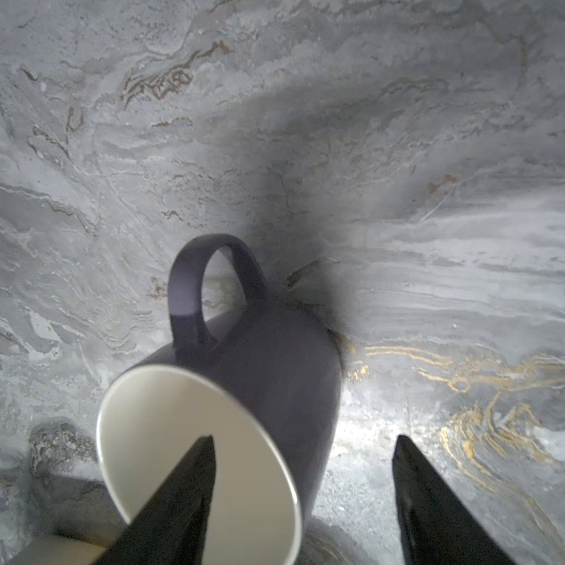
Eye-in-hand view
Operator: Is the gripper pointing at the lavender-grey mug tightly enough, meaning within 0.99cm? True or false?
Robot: false
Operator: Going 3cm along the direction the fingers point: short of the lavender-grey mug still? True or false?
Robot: false
